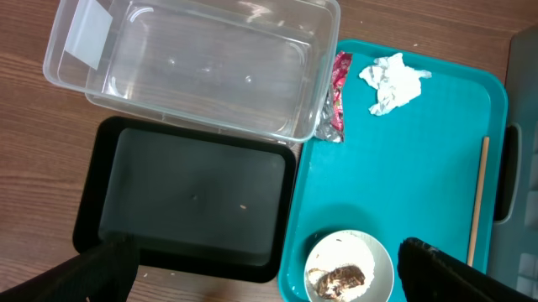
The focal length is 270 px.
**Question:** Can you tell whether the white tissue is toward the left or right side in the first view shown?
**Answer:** right

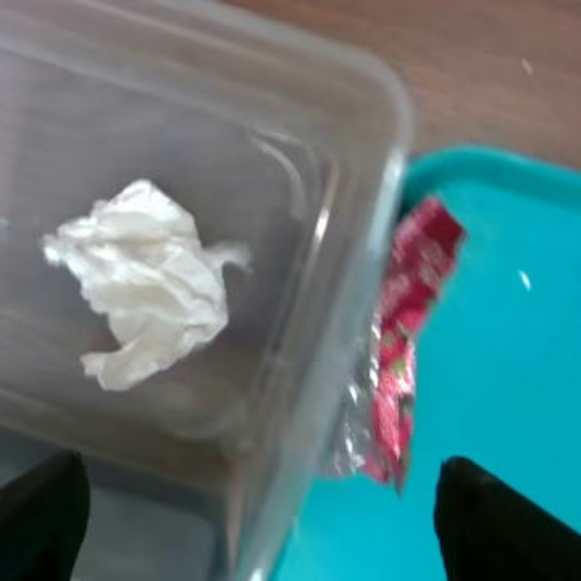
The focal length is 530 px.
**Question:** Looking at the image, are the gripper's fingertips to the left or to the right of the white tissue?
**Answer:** right

